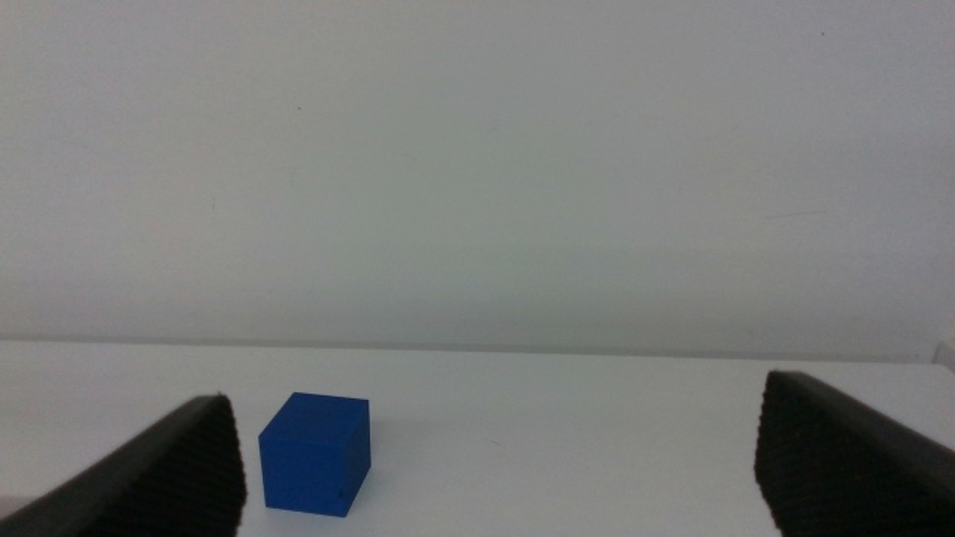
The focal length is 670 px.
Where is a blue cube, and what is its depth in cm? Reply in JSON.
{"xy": [317, 434], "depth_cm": 40.7}
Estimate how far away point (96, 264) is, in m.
0.63
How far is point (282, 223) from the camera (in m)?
0.61
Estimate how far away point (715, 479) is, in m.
0.45
